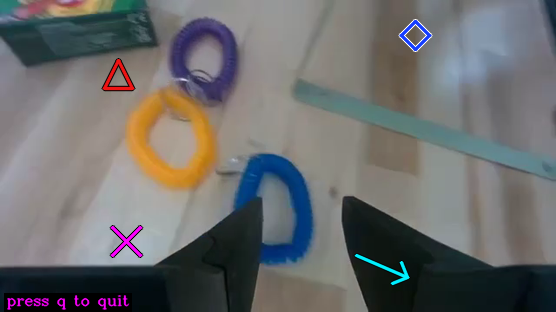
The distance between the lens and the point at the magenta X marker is 13 centimetres.
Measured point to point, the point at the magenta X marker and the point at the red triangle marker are 10 centimetres apart.
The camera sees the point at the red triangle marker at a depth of 17 centimetres.
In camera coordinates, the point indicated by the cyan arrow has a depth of 6 centimetres.
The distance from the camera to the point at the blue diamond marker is 23 centimetres.
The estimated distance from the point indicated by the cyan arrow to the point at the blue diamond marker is 23 centimetres.
